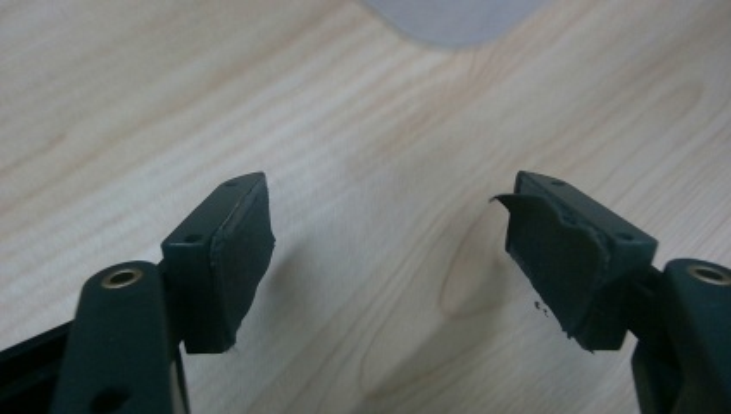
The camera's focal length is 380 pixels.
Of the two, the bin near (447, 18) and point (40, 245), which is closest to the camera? Point (40, 245), by the look of it.
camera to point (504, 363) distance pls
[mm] The camera is 100mm from point (504, 363).
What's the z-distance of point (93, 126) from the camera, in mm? Roughly 135mm.
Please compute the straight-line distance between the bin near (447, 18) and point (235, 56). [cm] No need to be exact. That's roughly 9cm.
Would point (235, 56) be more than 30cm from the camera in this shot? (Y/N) N.
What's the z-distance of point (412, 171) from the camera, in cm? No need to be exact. 12cm.
